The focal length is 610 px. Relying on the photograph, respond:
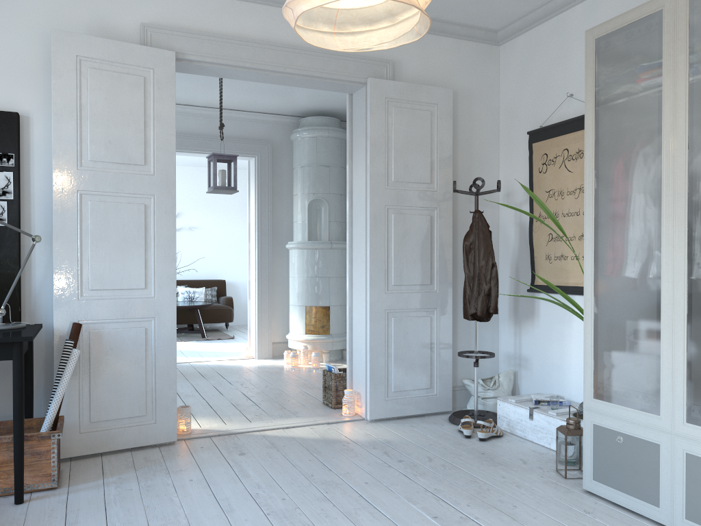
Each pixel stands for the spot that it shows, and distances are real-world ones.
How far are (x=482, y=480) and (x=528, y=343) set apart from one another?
1547mm

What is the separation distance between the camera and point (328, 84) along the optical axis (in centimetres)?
416

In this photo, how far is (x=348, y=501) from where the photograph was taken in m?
2.77

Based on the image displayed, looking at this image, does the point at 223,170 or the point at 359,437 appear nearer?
the point at 359,437

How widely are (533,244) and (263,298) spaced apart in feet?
11.8

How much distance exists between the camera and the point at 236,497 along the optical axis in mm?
2811

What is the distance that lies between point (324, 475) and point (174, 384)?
3.69ft

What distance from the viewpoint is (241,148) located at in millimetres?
6862

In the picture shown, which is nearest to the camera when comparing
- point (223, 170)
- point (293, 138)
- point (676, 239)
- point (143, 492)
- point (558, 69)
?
point (676, 239)

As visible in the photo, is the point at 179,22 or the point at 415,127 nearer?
the point at 179,22

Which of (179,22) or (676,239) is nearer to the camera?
(676,239)

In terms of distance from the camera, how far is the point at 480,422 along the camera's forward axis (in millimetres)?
3705

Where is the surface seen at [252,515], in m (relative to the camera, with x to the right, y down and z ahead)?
(-0.42, 1.04, 2.61)

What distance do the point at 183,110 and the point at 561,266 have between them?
4.45 m

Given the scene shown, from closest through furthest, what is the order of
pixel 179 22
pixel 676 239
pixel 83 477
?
pixel 676 239, pixel 83 477, pixel 179 22

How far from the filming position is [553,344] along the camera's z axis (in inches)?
162

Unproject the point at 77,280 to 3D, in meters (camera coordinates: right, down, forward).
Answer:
(-1.50, 0.03, 3.34)

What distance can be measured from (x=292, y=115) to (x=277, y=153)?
1.55 feet

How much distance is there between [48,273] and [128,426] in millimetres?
979

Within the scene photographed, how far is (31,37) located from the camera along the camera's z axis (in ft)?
11.1

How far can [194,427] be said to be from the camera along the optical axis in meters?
4.05

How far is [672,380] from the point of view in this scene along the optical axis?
8.00ft

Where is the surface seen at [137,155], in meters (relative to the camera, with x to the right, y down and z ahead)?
(-1.23, -0.69, 3.50)
